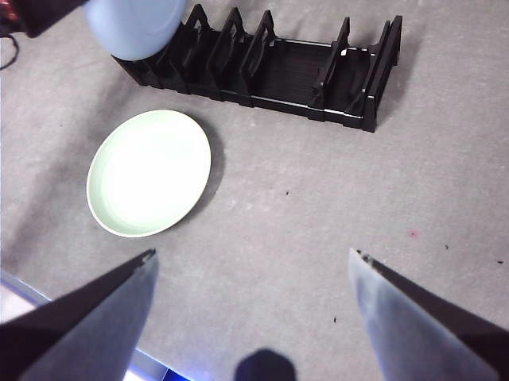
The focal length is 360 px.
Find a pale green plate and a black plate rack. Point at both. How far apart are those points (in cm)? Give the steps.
Pale green plate: pixel (149, 171), depth ~ 55.3 cm
Black plate rack: pixel (332, 82), depth ~ 50.4 cm
Difference across the image ~ 29.9 cm
Depth difference = 55.3 - 50.4 = 4.9 cm
Distance = sqrt(difference across the image**2 + depth difference**2) = sqrt(29.9**2 + 4.9**2) = 30.3 cm
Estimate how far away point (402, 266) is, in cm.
40.9
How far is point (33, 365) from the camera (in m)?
0.066
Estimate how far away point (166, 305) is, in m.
0.470
